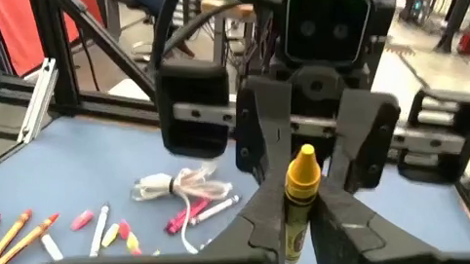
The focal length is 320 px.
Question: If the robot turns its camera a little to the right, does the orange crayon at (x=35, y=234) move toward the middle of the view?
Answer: No

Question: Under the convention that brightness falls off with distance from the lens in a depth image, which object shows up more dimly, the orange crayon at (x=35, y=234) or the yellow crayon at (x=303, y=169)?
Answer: The orange crayon

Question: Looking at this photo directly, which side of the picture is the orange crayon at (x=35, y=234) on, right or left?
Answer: Left

